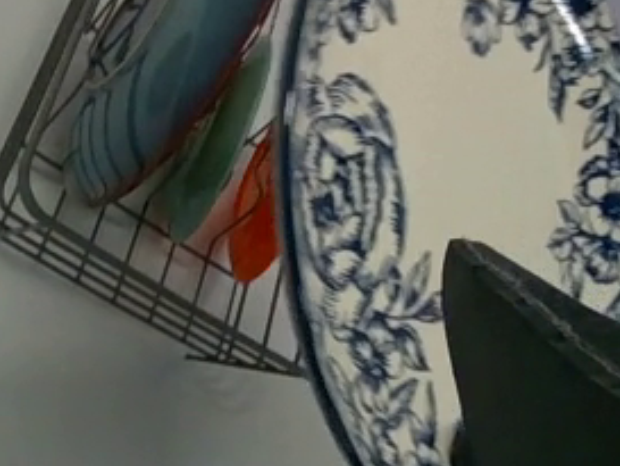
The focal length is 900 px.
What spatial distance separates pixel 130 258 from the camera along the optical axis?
600 millimetres

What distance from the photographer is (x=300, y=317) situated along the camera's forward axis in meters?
0.202

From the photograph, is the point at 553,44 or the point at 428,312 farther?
the point at 553,44

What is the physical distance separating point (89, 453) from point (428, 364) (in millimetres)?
356

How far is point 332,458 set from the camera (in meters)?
0.711

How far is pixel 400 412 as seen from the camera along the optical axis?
0.237 meters

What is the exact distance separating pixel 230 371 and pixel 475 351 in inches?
21.09

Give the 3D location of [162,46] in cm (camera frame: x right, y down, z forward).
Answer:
(-7.5, -9.5, 44.3)

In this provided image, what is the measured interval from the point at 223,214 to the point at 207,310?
6.9cm

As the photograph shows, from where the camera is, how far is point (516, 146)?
308 mm

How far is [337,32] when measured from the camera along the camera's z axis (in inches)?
8.89

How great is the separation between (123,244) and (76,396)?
0.105 meters

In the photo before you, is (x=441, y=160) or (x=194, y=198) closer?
(x=441, y=160)

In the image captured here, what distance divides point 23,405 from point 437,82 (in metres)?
0.363

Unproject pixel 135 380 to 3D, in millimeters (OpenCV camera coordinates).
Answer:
(-115, 96, 590)

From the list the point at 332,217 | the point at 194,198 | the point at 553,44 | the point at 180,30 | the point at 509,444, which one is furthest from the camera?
the point at 194,198

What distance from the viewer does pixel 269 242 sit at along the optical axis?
0.608 meters

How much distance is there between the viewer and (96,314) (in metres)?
0.577

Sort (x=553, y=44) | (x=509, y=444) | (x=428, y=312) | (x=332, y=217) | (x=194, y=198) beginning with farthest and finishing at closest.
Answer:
(x=194, y=198)
(x=553, y=44)
(x=428, y=312)
(x=332, y=217)
(x=509, y=444)

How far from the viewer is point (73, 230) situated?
0.565 metres

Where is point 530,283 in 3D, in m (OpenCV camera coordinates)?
(0.029, 0.006, 0.122)

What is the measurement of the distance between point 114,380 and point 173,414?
52 mm
